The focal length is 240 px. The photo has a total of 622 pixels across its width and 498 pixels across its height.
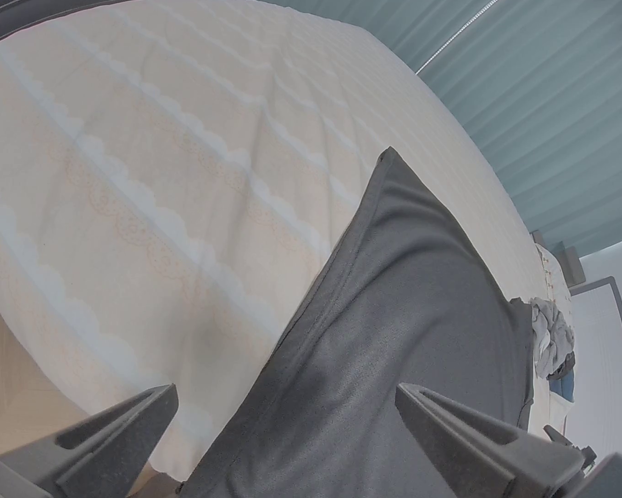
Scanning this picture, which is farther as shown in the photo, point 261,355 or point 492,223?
point 492,223

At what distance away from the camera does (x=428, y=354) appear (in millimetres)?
217

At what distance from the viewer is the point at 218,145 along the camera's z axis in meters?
0.180

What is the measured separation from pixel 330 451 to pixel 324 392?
44 mm

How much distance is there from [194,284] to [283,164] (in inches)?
5.30

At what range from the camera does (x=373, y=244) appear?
0.225 m

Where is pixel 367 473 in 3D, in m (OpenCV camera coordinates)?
(0.049, 0.170, 0.136)

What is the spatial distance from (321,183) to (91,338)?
21.8cm

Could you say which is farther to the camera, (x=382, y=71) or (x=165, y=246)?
(x=382, y=71)

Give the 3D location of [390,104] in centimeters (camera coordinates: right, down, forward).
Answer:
(17.6, -31.3, 47.1)

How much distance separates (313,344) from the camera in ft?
0.507

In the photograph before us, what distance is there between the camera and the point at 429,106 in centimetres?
73.8

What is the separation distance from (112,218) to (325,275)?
0.154 meters

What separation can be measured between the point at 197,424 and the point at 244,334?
6.1 centimetres

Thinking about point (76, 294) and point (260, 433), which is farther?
point (260, 433)

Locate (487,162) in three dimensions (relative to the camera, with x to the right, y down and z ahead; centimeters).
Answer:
(91.4, -45.8, 106.7)

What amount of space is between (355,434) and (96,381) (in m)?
0.174

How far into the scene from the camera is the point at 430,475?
16.6cm

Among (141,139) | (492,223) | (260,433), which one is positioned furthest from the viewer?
(492,223)

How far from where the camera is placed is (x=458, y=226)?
36.8 centimetres

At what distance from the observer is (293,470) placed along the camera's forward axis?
4.45 inches

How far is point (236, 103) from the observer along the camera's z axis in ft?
0.698

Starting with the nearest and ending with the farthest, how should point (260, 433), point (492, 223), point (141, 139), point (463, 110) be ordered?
point (260, 433) → point (141, 139) → point (492, 223) → point (463, 110)
